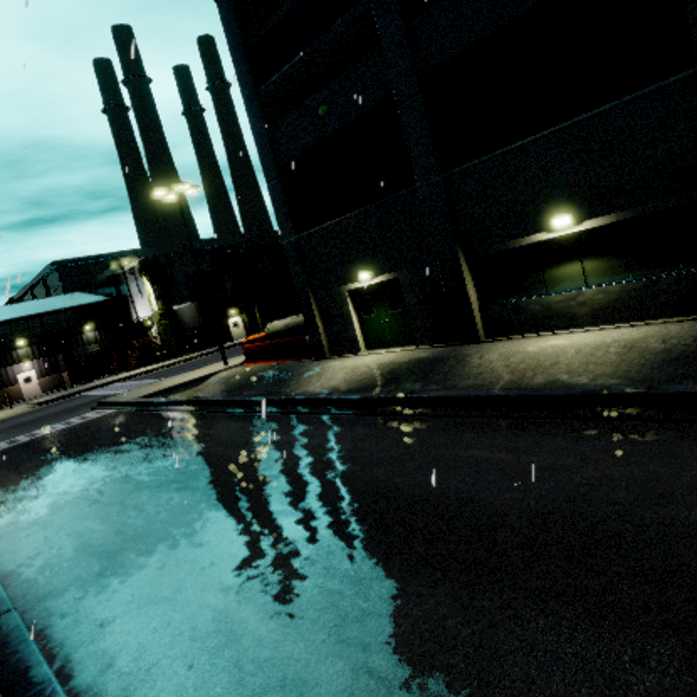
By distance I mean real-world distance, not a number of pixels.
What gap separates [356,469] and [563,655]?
5.08m

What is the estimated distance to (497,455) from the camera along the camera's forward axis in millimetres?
7397

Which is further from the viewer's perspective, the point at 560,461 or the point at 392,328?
the point at 392,328

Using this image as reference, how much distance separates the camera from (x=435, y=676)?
388 centimetres

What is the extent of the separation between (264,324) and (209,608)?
5434cm

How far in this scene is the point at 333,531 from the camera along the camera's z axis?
666 cm

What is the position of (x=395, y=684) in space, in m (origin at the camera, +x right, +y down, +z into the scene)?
(0.36, 2.37, 3.94)

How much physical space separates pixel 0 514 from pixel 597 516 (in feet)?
40.1

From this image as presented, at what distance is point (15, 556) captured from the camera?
30.5 feet

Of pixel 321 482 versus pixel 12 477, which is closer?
pixel 321 482

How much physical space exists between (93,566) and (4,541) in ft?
11.7

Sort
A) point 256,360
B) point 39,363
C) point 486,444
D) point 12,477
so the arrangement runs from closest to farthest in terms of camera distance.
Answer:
point 486,444
point 12,477
point 256,360
point 39,363

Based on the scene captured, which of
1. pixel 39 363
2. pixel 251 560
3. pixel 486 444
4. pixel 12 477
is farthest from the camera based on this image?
pixel 39 363

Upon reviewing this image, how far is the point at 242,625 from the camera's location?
529 centimetres

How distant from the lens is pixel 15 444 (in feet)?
78.0

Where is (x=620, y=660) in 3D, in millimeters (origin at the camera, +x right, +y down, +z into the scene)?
(1785, 2034, 3468)

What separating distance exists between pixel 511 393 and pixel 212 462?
20.6 feet

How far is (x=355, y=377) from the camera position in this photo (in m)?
17.5

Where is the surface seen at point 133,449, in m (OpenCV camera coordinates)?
(-5.75, 2.72, 15.47)

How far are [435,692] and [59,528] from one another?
853 cm

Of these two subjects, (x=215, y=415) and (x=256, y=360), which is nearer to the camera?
(x=215, y=415)

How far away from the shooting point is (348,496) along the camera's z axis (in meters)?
7.60

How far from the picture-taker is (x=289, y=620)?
513 cm
